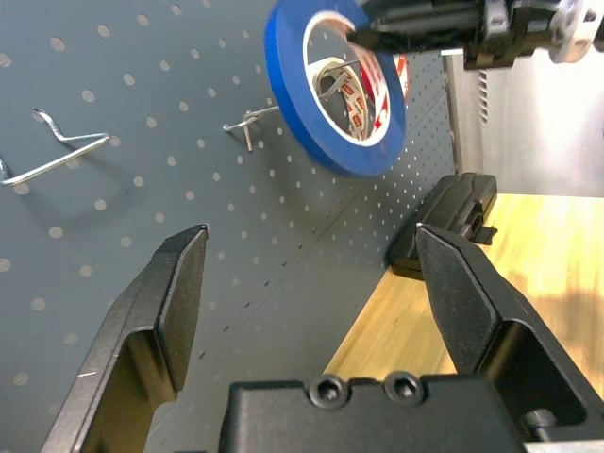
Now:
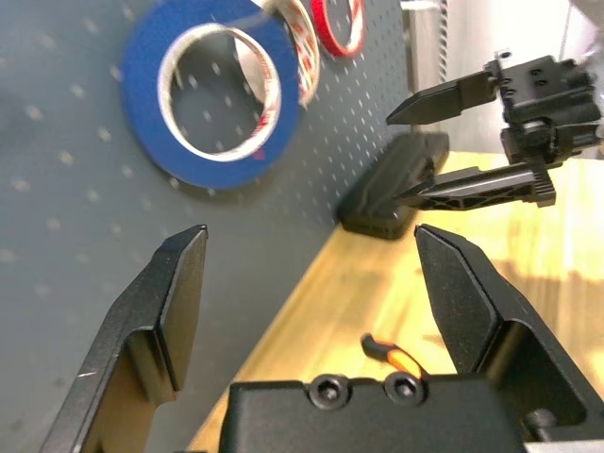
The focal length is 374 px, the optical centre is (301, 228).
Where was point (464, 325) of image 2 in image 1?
on the gripper
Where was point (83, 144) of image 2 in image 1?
[173, 203]
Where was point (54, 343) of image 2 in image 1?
hidden
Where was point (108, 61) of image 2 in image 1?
[195, 133]
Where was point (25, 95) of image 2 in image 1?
[134, 166]
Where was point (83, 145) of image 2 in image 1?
[173, 204]
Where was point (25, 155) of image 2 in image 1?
[131, 214]
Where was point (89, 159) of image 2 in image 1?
[177, 215]
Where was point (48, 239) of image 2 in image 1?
hidden
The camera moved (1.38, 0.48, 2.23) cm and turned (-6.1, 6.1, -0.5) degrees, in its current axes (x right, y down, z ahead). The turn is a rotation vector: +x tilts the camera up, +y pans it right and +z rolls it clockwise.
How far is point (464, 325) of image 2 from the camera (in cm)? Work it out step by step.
Same point in image 1: it moves with the camera, so can't triangulate
Depth ≈ 9.7 cm
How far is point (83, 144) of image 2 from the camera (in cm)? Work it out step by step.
Same point in image 1: (173, 203)
Lens distortion: small
Without the rotation = (173, 203) rotated by (6.1, -6.1, 0.5) degrees = (125, 159)
Parallax in x = 125 - 83 = 42 px
Pixels from centre = 125 - 301 = -176 px
Depth = (focal length × move right - pixels from centre × move ahead) / parallax = (374 × 1.38 - (-176) × 2.23) / 42 = (516.12 - (-392.48)) / 42 = 908.6 / 42 = 21.6 cm
